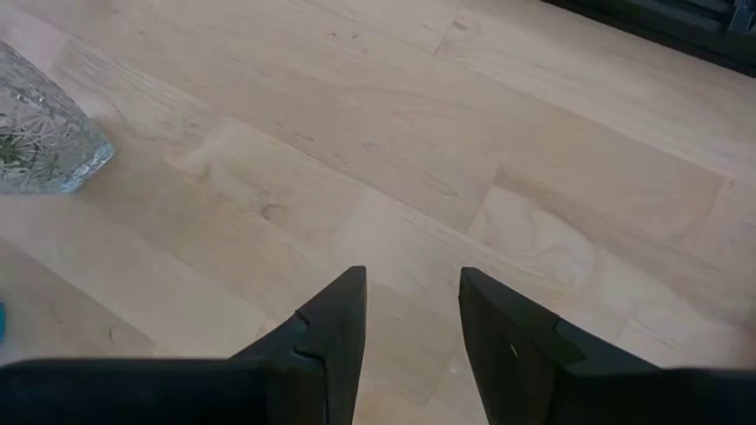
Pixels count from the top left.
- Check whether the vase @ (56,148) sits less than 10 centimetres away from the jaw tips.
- No.
